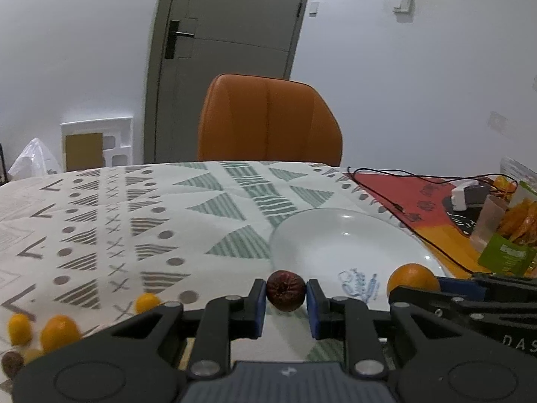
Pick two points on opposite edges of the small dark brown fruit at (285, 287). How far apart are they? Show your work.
Actual size ~ 2.1 cm
Edge pixels: (283, 310), (288, 271)
Size in pixels = sqrt((288 - 283)**2 + (310 - 271)**2) = 39 px
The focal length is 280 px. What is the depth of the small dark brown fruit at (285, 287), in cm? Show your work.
Distance from the camera = focal length * actual size / size in pixels = 280 * 2.1 / 39 = 15.1 cm
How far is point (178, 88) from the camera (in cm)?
138.8
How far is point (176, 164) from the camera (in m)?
0.469
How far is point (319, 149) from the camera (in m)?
0.856
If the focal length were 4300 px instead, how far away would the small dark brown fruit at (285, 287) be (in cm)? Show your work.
Distance from the camera = focal length * actual size / size in pixels = 4300 * 2.1 / 39 = 231.5 cm
